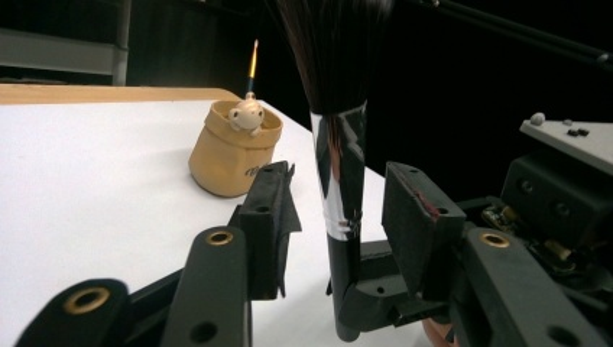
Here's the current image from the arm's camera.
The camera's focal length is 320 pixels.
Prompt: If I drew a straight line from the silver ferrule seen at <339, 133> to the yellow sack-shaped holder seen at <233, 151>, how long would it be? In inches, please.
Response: 8.7

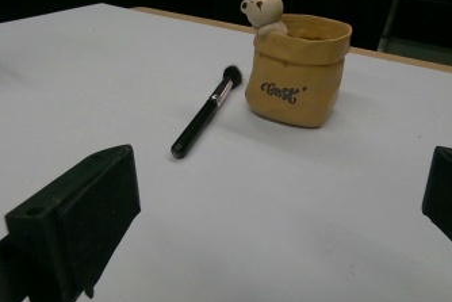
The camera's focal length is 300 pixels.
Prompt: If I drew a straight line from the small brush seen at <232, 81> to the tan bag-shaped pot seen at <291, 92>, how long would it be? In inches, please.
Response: 3.7

